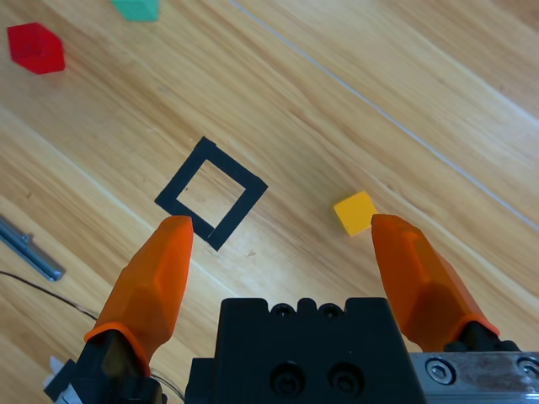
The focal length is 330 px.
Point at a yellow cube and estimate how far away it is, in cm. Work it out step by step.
Location: (354, 212)
Endpoints: (340, 221), (374, 204)
Size in the image = √((374 − 340)² + (221 − 204)²) = 38 px
Real size ≈ 4.1 cm
Depth = focal length × real size / size in the image = 330 × 4.1 / 38 = 35.6 cm
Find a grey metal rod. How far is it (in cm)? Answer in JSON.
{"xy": [29, 248], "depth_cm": 41.0}
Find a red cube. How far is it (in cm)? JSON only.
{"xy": [35, 48], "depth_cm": 38.3}
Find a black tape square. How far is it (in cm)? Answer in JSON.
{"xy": [235, 164], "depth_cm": 40.8}
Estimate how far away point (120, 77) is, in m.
0.418
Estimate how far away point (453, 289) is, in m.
0.098
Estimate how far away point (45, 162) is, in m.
0.423
